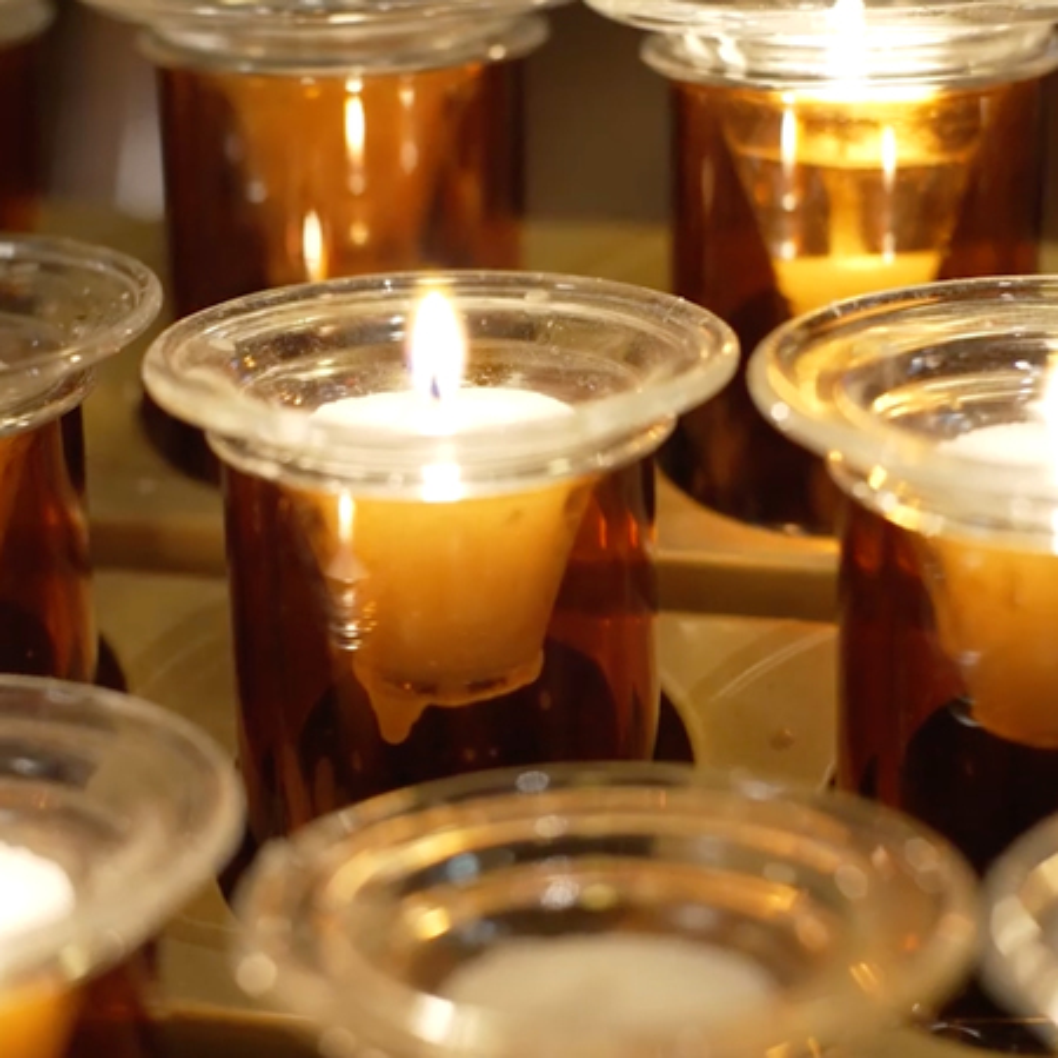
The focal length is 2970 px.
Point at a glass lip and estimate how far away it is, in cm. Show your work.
Pixel: (459, 445)
Edges: (144, 384), (737, 360)
Size in pixels = √((737 - 144)² + (384 - 360)²) = 593 px
Actual size ≈ 7.2 cm
Depth = focal length · actual size / size in pixels = 2970 · 7.2 / 593 = 36.1 cm
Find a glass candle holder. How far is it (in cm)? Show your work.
Pixel: (436, 518)
Edges: (351, 800), (511, 273)
Size in pixels = √((511 - 351)² + (800 - 273)²) = 551 px
Actual size ≈ 6.9 cm
Depth = focal length · actual size / size in pixels = 2970 · 6.9 / 551 = 37.2 cm
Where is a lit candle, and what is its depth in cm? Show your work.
Pixel: (440, 546)
Edges: (403, 739), (450, 306)
Size in pixels = √((450 - 403)² + (739 - 306)²) = 436 px
Actual size ≈ 5.4 cm
Depth = focal length · actual size / size in pixels = 2970 · 5.4 / 436 = 36.8 cm
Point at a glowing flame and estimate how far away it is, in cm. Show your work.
Pixel: (436, 349)
Edges: (436, 290), (438, 400)
Size in pixels = √((438 - 436)² + (400 - 290)²) = 110 px
Actual size ≈ 1.5 cm
Depth = focal length · actual size / size in pixels = 2970 · 1.5 / 110 = 40.5 cm
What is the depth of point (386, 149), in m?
0.455
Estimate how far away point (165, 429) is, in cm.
49.5
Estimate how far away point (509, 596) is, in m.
0.369
